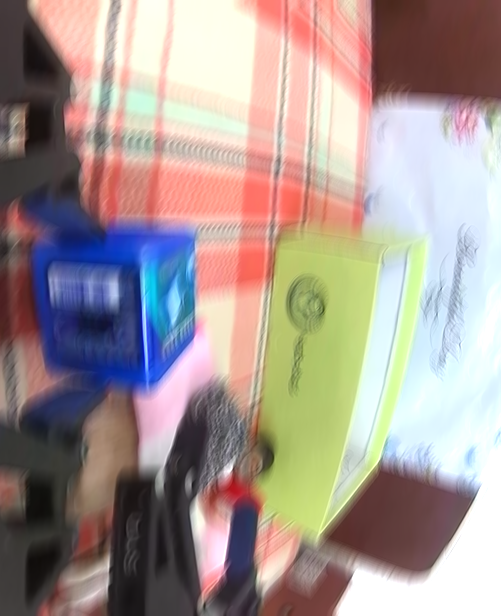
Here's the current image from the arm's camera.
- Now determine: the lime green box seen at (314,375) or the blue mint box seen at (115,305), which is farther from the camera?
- the lime green box
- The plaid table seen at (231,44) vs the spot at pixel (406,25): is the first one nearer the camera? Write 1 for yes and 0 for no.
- 1
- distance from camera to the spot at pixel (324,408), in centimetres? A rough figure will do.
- 32 centimetres
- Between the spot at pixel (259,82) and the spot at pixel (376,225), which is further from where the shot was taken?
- the spot at pixel (376,225)
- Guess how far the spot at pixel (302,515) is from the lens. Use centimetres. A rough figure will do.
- 35 centimetres
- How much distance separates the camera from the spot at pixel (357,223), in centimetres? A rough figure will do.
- 46 centimetres
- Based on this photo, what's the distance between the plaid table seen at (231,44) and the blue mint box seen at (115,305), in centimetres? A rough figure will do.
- 20 centimetres
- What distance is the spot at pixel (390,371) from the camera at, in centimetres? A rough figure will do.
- 44 centimetres
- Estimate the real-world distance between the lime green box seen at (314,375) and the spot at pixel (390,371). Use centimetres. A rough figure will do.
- 16 centimetres
